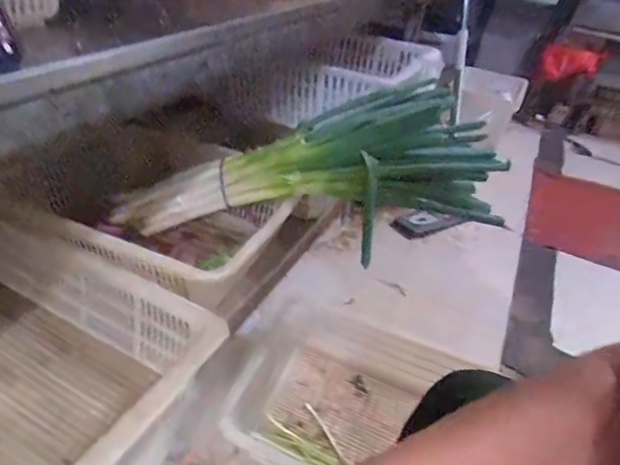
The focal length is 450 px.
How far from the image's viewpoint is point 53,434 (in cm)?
62.9

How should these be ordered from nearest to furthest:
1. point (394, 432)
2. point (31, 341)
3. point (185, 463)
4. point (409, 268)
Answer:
point (31, 341) < point (185, 463) < point (394, 432) < point (409, 268)

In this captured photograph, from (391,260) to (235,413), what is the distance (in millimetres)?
737

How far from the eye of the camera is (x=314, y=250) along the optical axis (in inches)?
58.53

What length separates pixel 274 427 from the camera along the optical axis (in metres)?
0.940

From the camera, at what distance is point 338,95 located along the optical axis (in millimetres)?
1078

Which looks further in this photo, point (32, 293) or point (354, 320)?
point (354, 320)

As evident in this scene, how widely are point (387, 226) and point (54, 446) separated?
1.157 meters

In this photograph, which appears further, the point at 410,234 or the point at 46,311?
the point at 410,234

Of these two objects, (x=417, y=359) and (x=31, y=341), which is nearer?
(x=31, y=341)

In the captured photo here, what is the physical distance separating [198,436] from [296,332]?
1.039 ft

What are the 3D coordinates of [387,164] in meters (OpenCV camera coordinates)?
(0.140, -0.123, 0.814)

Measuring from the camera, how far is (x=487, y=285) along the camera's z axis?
1.478 metres

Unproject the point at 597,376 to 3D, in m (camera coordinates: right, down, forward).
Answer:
(0.221, 0.110, 0.349)

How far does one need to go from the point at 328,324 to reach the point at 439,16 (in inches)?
39.31

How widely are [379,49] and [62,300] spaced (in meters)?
1.039

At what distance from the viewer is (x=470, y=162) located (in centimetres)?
77.6

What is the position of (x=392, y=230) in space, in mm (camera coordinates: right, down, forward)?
(280, -8, 1544)

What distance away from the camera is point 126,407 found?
666 mm

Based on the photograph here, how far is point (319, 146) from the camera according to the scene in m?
0.867

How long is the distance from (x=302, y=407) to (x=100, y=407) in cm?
45.7

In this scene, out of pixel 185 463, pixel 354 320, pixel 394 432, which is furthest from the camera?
pixel 354 320

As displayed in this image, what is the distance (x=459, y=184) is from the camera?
83.6 centimetres
